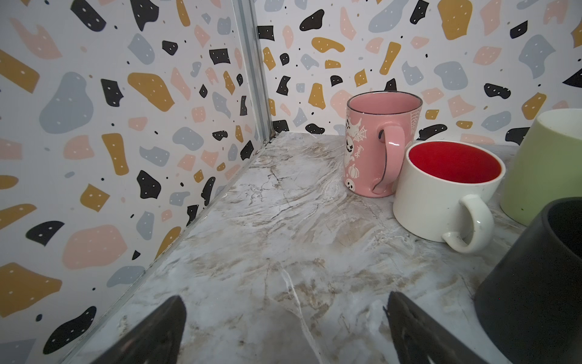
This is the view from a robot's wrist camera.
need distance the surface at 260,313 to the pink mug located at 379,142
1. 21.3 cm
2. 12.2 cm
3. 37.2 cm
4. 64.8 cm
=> 1. 21.3 cm
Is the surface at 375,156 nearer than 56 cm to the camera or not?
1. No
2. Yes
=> 2. Yes
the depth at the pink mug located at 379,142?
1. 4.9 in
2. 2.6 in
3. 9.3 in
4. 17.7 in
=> 3. 9.3 in
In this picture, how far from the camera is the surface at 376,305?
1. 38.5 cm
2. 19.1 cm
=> 2. 19.1 cm
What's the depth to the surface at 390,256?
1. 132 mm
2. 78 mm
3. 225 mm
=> 3. 225 mm
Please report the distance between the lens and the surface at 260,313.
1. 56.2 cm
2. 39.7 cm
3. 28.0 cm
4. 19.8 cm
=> 4. 19.8 cm
